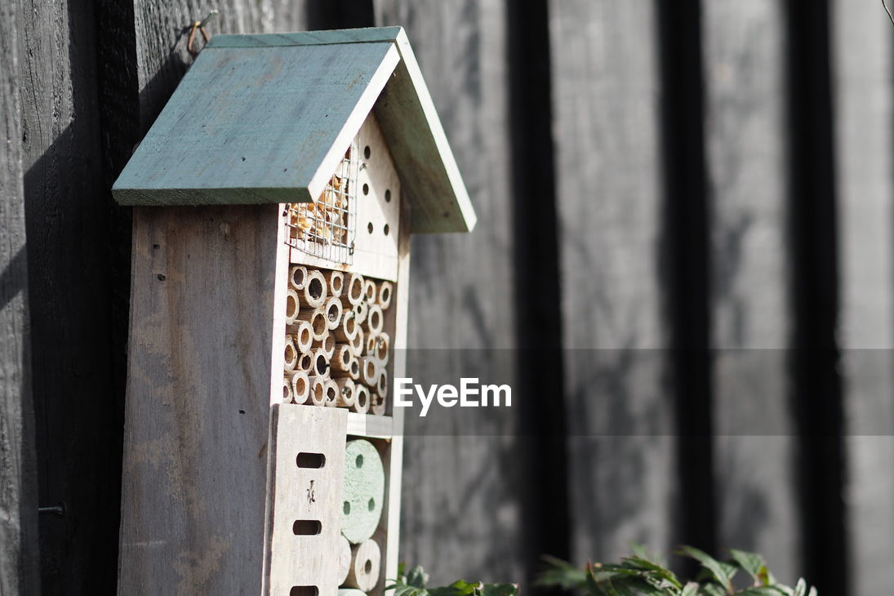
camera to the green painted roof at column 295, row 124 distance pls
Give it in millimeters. About 577 millimeters.
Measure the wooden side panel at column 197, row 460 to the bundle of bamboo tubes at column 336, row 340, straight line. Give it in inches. Approximately 3.4 inches.
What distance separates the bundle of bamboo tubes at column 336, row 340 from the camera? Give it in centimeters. The depth is 62.6 centimeters.
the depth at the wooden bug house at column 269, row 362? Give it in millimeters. Close to 570 millimeters.
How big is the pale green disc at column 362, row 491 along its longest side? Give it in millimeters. Best guess, 46 millimeters.
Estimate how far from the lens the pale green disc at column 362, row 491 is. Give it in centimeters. Approximately 63.9 centimeters.
